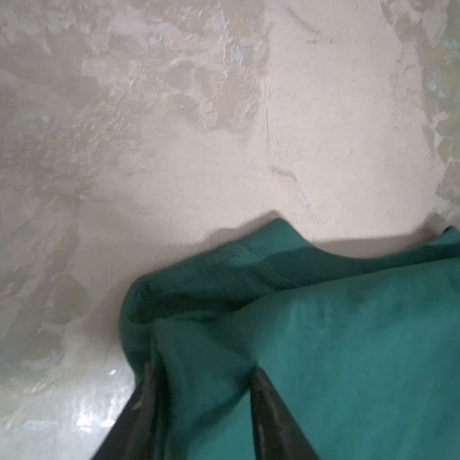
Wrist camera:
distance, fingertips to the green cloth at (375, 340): 11.4 cm.
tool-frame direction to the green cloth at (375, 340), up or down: Down.
